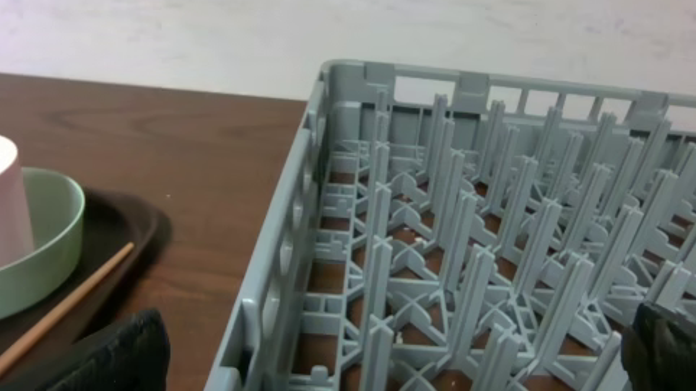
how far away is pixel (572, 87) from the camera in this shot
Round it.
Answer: about 43 centimetres
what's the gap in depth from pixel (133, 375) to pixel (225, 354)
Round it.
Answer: about 8 centimetres
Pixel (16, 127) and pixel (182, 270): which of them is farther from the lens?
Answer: pixel (16, 127)
